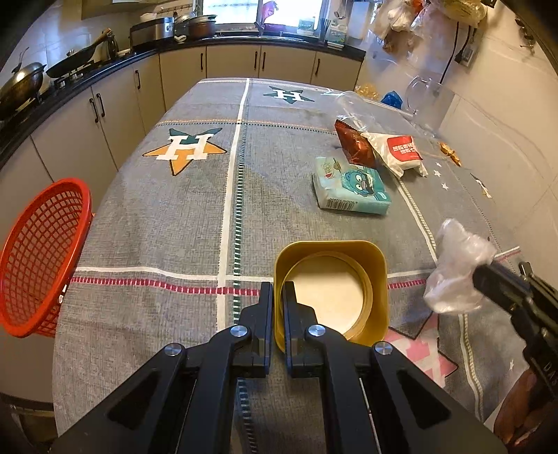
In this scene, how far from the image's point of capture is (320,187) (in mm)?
192

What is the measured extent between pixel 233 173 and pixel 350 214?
12.2 cm

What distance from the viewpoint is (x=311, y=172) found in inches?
8.92

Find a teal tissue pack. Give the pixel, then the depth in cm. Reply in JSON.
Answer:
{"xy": [352, 190], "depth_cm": 19.3}

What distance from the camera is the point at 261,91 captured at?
0.38 m

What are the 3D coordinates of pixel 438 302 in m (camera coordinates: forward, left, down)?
(0.103, -0.102, 0.045)

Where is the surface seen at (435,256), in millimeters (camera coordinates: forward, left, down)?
(182, -168, 26)

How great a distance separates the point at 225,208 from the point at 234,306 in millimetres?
85

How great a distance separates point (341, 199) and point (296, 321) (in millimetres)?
130

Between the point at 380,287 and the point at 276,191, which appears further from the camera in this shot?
the point at 276,191

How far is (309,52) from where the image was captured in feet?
3.43

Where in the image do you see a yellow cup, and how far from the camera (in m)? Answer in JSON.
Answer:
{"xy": [331, 290], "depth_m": 0.124}

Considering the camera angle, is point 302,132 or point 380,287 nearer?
point 380,287

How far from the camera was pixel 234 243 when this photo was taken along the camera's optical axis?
160 mm

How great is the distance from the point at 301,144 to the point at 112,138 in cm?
107.9

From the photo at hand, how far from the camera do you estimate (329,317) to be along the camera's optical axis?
118 millimetres

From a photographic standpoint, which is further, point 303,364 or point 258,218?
point 258,218

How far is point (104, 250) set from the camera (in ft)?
0.44

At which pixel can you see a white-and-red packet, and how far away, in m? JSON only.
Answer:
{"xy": [398, 150], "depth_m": 0.239}

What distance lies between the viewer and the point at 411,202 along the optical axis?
228 mm

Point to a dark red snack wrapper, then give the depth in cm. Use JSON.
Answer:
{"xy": [354, 147], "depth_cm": 23.1}

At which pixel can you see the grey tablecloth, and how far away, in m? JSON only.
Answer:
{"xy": [174, 217], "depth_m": 0.166}

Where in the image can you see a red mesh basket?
(42, 258)
